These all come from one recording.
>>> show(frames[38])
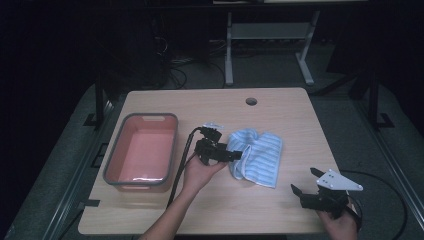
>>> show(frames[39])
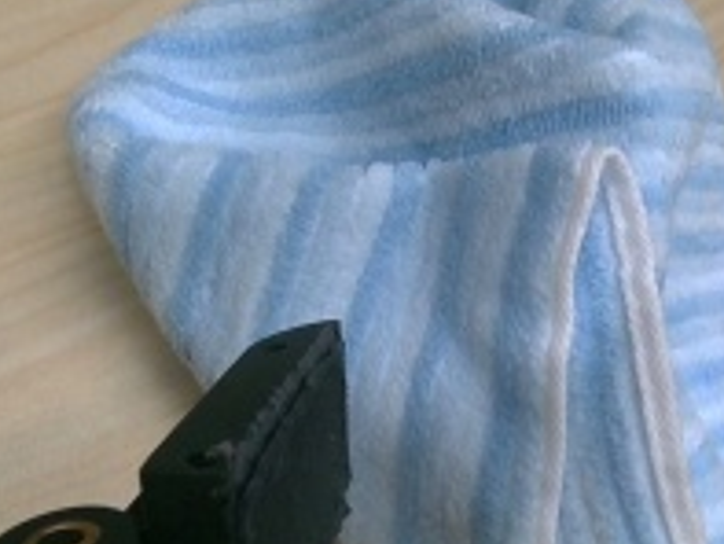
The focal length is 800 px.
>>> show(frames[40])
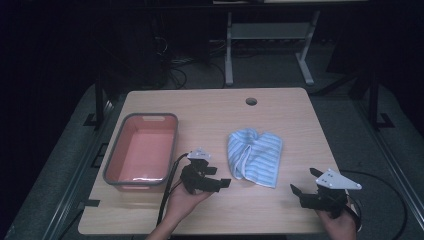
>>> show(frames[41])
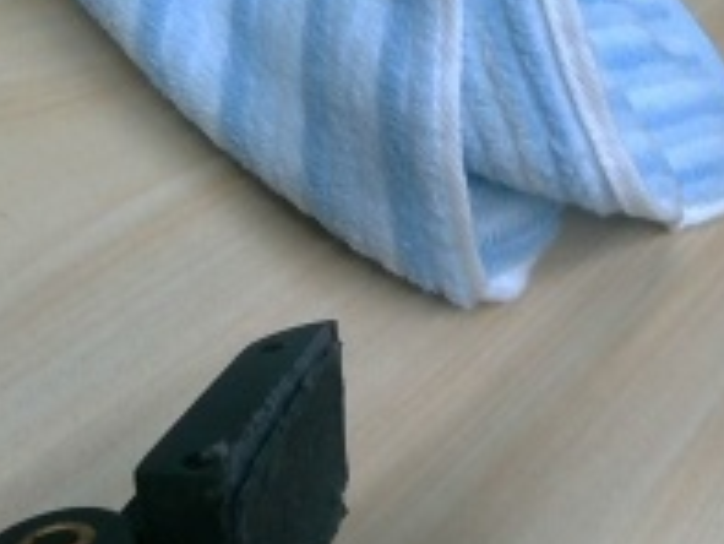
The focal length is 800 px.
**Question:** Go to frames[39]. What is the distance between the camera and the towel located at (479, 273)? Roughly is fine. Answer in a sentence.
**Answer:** The image puts the towel located at (479, 273) at a depth of 160mm.

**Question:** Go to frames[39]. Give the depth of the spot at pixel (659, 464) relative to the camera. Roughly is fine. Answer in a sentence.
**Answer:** Measured from the camera, the spot at pixel (659, 464) is 143mm away.

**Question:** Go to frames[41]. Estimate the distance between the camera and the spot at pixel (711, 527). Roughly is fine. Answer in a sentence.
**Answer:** The spot at pixel (711, 527) is at a depth of 165mm.

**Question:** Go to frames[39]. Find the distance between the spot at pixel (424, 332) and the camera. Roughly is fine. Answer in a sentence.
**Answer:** Looking through the camera, the spot at pixel (424, 332) is about 166mm away.

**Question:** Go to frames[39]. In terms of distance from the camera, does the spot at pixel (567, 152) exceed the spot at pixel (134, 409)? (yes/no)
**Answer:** no

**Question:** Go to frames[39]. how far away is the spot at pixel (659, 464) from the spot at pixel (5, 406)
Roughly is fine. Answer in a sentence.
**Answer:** The spot at pixel (659, 464) lies at a distance from the spot at pixel (5, 406) of about 137mm.

